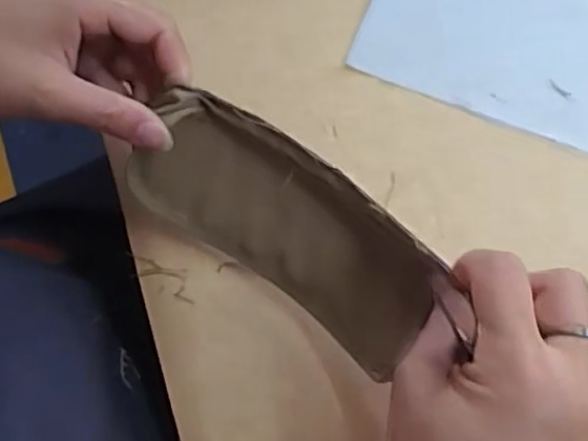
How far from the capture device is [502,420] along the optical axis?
0.23 m

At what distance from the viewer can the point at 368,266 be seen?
1.026ft

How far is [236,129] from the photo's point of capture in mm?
316

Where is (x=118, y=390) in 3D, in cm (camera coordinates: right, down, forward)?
(-9.1, 8.8, 34.1)

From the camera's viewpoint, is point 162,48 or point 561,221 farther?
point 561,221

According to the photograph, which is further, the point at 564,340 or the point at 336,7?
the point at 336,7

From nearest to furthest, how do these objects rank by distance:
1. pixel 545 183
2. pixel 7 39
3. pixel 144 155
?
1. pixel 7 39
2. pixel 144 155
3. pixel 545 183

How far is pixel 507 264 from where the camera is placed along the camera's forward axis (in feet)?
0.82

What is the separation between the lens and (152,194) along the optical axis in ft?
1.11

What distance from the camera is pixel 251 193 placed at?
0.33m

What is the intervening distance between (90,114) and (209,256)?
10.3 cm

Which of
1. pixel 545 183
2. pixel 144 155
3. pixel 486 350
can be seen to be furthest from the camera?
pixel 545 183

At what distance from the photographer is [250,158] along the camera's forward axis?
1.050 ft

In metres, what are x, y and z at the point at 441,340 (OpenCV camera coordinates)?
(0.060, 0.049, 0.270)

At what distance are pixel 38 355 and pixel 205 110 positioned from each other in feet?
0.45

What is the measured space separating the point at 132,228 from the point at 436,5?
223 mm

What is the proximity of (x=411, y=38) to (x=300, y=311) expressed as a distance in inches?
6.85

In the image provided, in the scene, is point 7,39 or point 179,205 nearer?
point 7,39

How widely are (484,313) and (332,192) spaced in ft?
0.31

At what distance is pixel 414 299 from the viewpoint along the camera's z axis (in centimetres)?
30.3

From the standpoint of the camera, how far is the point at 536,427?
231mm

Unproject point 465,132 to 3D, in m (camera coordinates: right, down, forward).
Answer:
(0.098, -0.050, 0.382)

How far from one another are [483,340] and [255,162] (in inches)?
5.38
